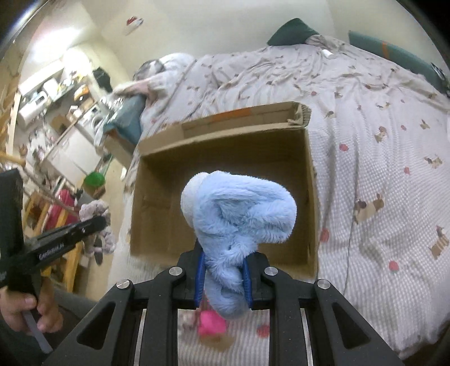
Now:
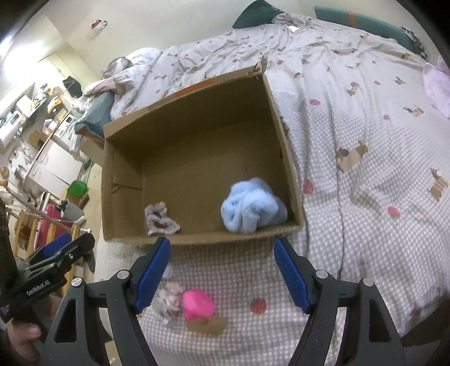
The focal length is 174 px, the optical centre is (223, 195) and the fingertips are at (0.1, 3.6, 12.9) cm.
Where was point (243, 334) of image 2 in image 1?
[247, 352]
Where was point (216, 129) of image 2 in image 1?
[250, 164]
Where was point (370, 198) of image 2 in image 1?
[376, 251]
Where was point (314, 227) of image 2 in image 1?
[323, 272]
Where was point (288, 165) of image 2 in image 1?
[312, 215]
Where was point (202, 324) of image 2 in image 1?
[212, 340]
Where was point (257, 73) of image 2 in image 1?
[299, 124]
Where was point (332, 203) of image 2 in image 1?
[342, 251]
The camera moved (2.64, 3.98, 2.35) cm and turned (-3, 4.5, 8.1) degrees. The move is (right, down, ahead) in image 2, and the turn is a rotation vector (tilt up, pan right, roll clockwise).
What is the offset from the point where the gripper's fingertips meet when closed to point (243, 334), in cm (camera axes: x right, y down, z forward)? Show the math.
Same point in image 1: (247, 352)
Lens distortion: too large to triangulate
Estimated depth ≈ 16.4 cm
Right of the camera ≈ 2.5 cm
Down from the camera ≈ 17.4 cm
From the fingertips = (right, down, depth) − fingertips = (2.5, 17.4, 16.4) − (0.1, 3.6, 12.9) = (2.4, 13.8, 3.5) cm
Between the fingers? no
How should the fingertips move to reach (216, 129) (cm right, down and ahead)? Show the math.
Same point in image 1: (250, 164)
Lens distortion: too large to triangulate
Estimated depth ≈ 29.1 cm
Right of the camera ≈ -1.2 cm
Down from the camera ≈ -11.7 cm
From the fingertips = (right, down, depth) − fingertips = (-1.2, -11.7, 29.1) − (0.1, 3.6, 12.9) = (-1.3, -15.3, 16.2) cm
Between the fingers? no
